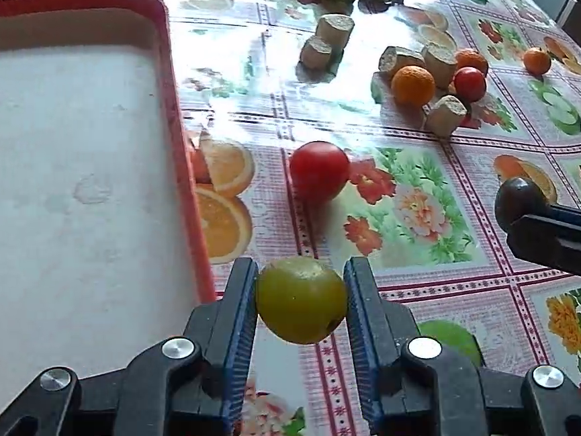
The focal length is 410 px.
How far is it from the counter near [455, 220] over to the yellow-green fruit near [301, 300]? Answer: 0.167 m
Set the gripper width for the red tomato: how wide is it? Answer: 0.031 m
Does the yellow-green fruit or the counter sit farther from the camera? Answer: the counter
